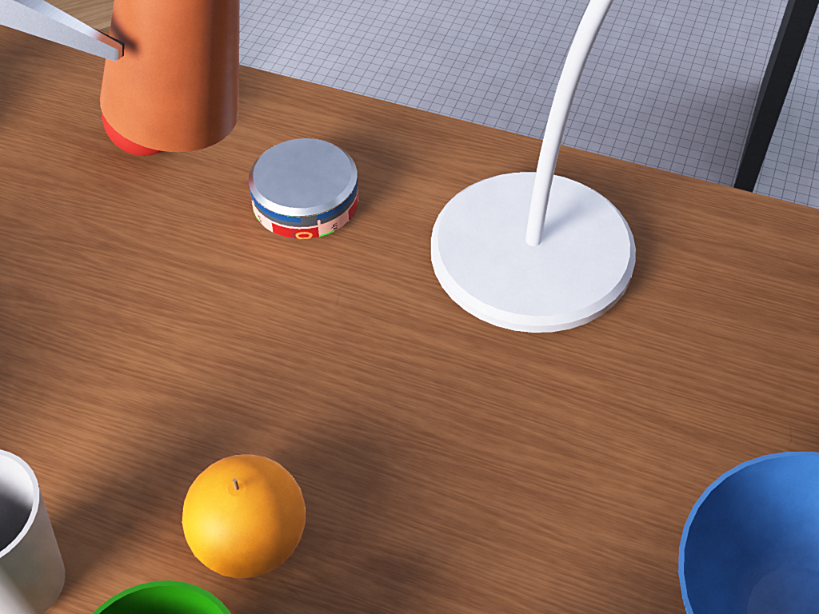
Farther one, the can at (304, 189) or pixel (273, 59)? pixel (273, 59)
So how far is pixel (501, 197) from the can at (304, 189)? about 0.15 m
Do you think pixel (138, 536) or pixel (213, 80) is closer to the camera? pixel (213, 80)
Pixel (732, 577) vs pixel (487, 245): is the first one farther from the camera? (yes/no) no
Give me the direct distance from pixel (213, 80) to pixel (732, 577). about 0.42 m
